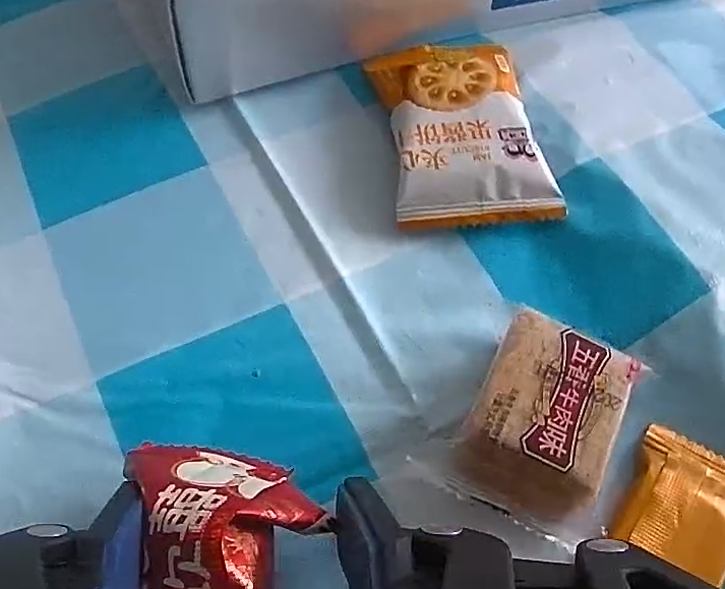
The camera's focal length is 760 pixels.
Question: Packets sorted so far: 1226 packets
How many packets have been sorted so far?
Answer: 1226 packets

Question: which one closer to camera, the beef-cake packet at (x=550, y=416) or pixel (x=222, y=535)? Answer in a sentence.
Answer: Pixel (x=222, y=535) is closest.

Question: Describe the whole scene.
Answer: Several small wrapped snacks lie on a blue and white checked tablecloth, including an orange and white packet, a clear-wrapped block with a dark red label, and a golden packet. A red packet sits between the black gripper's jaws at the bottom. Part of a white box is visible at the top.

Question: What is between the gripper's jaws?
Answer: A shiny red wrapped packet with white writing is between the jaws.

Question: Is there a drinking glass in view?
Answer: No, there is no drinking glass in view.

